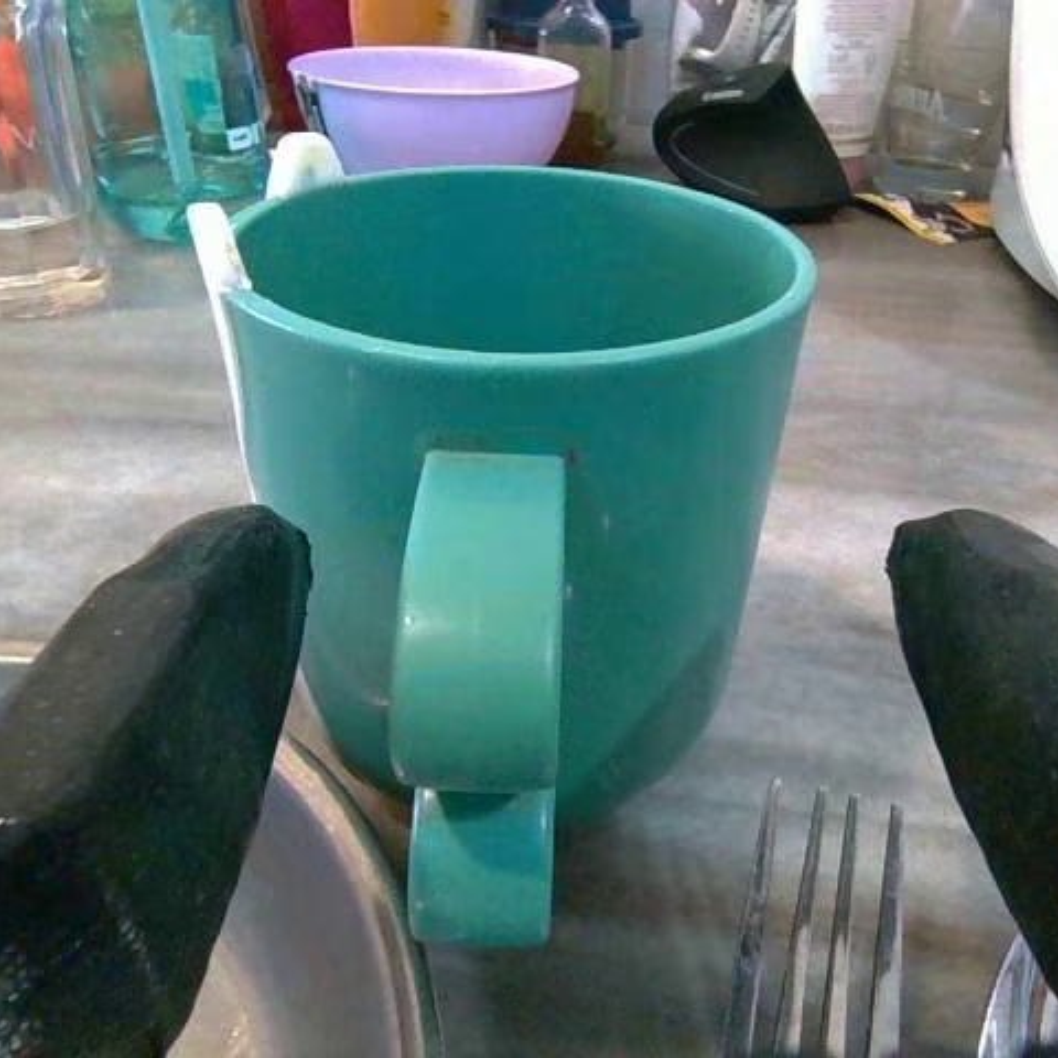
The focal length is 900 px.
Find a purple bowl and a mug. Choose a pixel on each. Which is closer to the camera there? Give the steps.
Purple bowl: at (397, 109), depth ~ 39.7 cm
Mug: at (510, 375), depth ~ 9.3 cm
Comparison: 9.3 < 39.7
Closer: mug
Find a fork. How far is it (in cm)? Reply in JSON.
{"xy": [739, 1026], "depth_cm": 12.3}
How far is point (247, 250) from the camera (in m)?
0.13
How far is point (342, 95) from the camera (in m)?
0.40
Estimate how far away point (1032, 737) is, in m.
0.07
